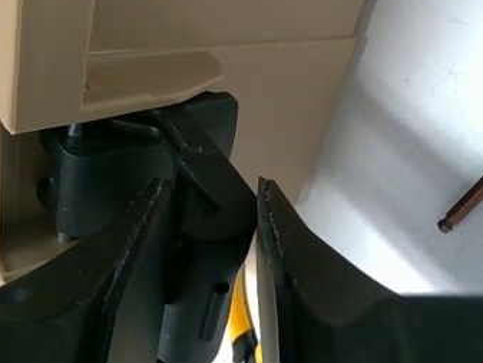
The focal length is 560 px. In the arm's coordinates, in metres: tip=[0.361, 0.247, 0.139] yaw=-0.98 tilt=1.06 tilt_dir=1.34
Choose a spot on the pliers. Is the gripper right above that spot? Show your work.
Pliers: pixel (247, 350)
Going straight down, the gripper lands at: (462, 134)
Offset right in the image ~ -0.128 m
Offset up in the image ~ -0.160 m
Image right, in the arm's axes = (cos(yaw), sin(yaw)) = (cos(-0.98), sin(-0.98)) = (0.557, -0.830)
Image up, in the arm's axes = (-sin(yaw), cos(yaw)) = (0.830, 0.557)
Move = offset right * image right + offset up * image up = -0.128 * (0.557, -0.830) + (-0.160) * (0.830, 0.557) = (-0.204, 0.017) m
Target = tip + move = (0.361, 0.247) + (-0.204, 0.017) = (0.157, 0.264) m
Length of the move = sqrt((-0.204)**2 + 0.017**2) = 0.205 m
Lined up (within 0.02 m)? 0.205 >= 0.02, so no
